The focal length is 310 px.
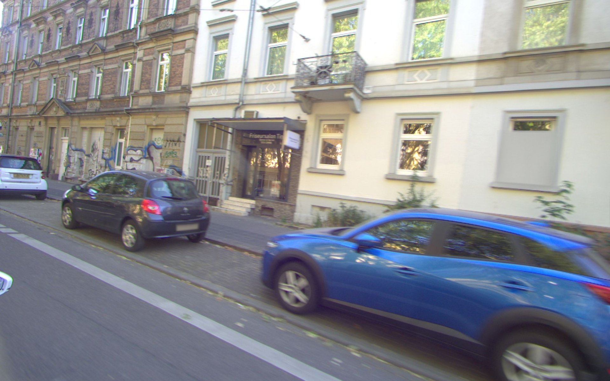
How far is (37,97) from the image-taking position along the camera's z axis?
24060 mm

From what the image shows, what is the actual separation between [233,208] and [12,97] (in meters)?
27.7

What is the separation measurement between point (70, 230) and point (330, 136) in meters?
7.99

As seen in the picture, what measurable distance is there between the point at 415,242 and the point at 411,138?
230 inches

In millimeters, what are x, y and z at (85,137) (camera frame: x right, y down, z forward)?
(-14481, -3862, 20590)

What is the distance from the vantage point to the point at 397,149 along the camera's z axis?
390 inches

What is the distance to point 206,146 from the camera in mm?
14508

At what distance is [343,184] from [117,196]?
266 inches

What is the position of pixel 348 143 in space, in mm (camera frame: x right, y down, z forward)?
(1433, -1834, 10651)

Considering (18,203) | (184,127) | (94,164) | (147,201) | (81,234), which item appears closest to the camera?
(147,201)

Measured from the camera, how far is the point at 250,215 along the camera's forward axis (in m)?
12.1

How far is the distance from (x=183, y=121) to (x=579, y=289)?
15269 millimetres

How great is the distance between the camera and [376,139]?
10.2m

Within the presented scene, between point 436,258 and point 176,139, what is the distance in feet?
47.1

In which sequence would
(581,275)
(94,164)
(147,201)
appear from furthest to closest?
(94,164) > (147,201) > (581,275)

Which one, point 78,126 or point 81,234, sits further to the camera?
point 78,126

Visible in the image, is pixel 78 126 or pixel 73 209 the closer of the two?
pixel 73 209

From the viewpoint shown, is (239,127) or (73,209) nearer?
(73,209)

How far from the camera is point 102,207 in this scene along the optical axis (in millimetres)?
6490

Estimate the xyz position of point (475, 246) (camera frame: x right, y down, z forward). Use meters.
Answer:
(1.71, 0.46, 3.17)

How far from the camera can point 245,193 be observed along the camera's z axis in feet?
43.9

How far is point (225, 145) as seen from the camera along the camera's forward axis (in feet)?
45.4

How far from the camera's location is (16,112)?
26.1 metres
